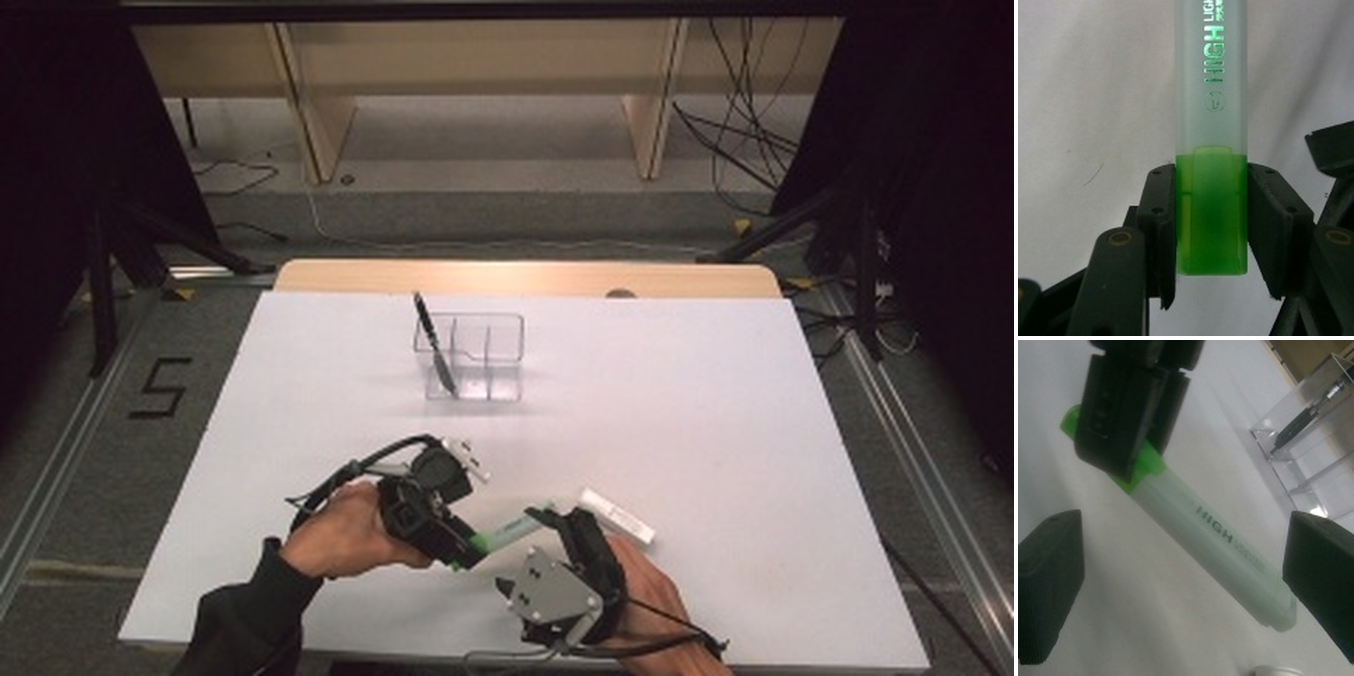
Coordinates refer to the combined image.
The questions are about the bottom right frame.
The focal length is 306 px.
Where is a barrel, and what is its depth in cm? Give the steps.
Position in the image: (1210, 531)
Edges: (1195, 559), (1229, 523)
Apparent size = sqrt((1229 - 1195)^2 + (559 - 523)^2) = 50 px
True size ≈ 2.0 cm
Distance from the camera = focal length * true size / apparent size = 306 * 2.0 / 50 = 12.2 cm
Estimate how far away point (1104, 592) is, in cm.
16.0
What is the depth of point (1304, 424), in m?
0.29
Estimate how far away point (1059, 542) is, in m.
0.08
